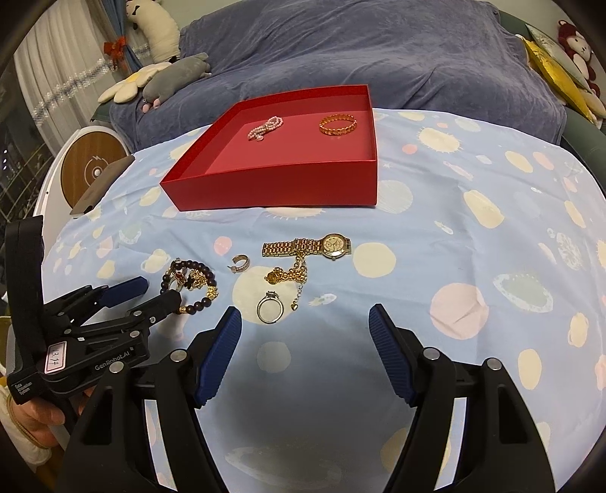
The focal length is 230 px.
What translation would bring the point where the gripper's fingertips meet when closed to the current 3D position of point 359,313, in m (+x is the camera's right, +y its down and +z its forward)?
(0.038, 0.010, 0.026)

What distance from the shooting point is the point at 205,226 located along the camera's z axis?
0.226 meters

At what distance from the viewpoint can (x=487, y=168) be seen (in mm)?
215

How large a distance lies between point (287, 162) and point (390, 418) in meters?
0.285

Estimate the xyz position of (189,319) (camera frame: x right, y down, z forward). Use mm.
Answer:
(-97, 63, 175)

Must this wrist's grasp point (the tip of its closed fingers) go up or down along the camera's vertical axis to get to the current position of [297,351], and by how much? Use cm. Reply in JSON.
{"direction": "down", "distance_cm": 3.5}

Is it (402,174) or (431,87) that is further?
(431,87)

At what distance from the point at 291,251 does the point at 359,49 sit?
1.058 m

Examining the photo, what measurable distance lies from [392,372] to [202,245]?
0.201 m

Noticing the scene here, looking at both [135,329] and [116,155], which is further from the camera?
[116,155]

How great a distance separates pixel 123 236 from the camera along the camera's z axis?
0.834 ft

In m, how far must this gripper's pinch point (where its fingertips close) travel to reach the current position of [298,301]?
0.041

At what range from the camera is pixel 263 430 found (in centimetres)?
11.6

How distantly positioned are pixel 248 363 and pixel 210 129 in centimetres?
32.7

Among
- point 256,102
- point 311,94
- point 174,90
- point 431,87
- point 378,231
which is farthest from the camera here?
point 174,90

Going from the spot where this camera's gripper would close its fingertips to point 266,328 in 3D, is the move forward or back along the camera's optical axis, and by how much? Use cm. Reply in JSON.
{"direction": "forward", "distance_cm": 3.2}

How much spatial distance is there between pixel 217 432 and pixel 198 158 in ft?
1.067

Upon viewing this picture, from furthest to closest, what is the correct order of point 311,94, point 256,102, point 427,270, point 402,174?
1. point 256,102
2. point 311,94
3. point 402,174
4. point 427,270

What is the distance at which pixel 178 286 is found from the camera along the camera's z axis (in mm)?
197

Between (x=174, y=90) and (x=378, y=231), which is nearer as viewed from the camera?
(x=378, y=231)

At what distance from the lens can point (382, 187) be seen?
224 mm

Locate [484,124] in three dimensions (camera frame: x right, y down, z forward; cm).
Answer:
(32.2, -21.6, 27.7)

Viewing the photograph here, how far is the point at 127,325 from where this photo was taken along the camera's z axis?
115mm

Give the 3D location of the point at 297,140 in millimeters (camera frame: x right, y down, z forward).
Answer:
(-7, -152, 311)

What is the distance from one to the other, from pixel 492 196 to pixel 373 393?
8.98 inches

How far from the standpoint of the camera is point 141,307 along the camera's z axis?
138 millimetres

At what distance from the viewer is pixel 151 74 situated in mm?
809
